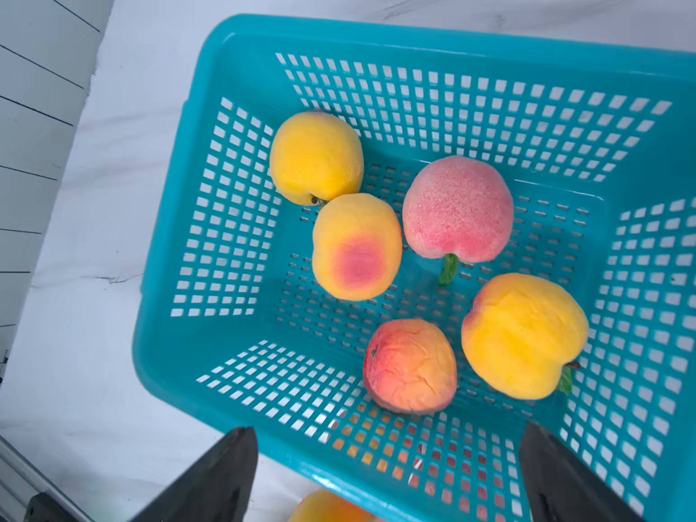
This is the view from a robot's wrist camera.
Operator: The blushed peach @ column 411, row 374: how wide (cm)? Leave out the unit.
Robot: 6.8
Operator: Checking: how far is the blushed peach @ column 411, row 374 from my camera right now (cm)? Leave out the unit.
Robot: 21.0
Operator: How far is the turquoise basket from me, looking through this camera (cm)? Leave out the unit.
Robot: 18.7
